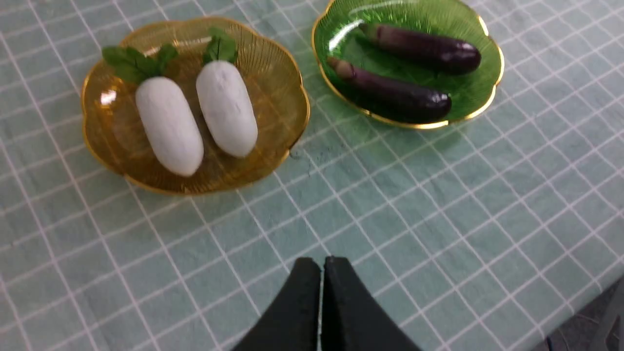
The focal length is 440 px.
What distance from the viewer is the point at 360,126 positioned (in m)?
0.563

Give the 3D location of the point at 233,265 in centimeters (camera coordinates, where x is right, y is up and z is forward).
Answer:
(-8.5, -8.9, 46.3)

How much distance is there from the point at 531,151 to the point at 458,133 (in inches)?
3.88

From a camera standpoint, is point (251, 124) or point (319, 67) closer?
point (251, 124)

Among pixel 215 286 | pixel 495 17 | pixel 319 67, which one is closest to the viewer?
pixel 215 286

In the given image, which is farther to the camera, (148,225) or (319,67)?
(319,67)

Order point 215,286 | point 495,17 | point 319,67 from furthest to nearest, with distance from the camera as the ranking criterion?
point 495,17 → point 319,67 → point 215,286

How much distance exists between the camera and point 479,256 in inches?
19.89

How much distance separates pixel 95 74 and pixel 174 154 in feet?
0.471

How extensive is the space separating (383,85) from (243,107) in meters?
0.175

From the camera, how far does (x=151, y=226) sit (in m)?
0.472

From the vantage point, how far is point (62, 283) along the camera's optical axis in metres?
0.435

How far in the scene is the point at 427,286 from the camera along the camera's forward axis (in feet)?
1.577

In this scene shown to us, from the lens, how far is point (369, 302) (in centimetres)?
9.1

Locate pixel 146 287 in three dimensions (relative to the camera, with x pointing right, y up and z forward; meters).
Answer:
(-0.168, -0.107, 0.443)

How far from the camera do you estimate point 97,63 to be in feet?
1.686

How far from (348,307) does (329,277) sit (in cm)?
1.6

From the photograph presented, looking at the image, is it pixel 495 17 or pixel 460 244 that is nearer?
pixel 460 244

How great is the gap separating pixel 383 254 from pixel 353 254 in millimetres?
35

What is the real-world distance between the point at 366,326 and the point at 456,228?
0.465 metres

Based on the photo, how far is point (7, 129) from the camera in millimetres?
506

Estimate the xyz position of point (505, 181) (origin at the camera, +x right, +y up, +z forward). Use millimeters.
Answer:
(240, 0, 555)

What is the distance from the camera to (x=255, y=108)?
21.75 inches
